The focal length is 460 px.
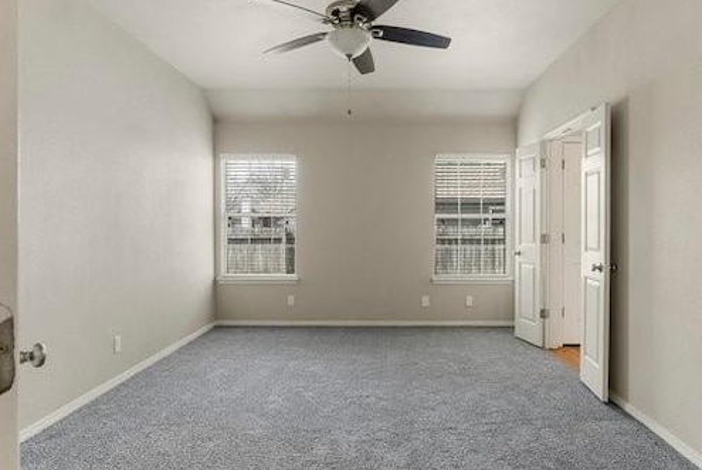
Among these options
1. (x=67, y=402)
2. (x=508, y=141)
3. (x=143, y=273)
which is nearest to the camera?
(x=67, y=402)

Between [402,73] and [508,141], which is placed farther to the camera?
[508,141]

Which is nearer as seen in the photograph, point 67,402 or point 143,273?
point 67,402

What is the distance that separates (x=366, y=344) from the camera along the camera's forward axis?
4.77 m

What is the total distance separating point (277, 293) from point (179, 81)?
8.45 ft

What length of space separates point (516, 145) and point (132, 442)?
15.7ft

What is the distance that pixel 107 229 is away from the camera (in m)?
3.57

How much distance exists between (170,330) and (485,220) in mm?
3740

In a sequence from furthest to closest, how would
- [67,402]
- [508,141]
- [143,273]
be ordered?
1. [508,141]
2. [143,273]
3. [67,402]

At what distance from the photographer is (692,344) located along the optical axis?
7.45 feet

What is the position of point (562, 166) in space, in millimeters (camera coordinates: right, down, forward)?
(2143, -689, 4547)

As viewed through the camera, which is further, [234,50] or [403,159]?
[403,159]

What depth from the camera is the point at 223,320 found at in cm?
578

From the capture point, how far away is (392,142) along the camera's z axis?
560 cm

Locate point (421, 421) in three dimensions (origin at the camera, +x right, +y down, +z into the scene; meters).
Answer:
(0.44, 1.13, 2.82)

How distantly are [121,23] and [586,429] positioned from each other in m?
4.26

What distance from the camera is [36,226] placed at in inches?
113

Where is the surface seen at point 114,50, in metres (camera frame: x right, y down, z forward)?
(-1.77, -1.39, 3.63)

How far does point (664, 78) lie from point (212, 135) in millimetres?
4698

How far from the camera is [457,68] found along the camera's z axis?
448 cm

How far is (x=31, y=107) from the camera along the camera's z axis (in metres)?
2.81

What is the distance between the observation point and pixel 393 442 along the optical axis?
2555 millimetres

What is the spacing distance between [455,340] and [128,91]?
3.80m
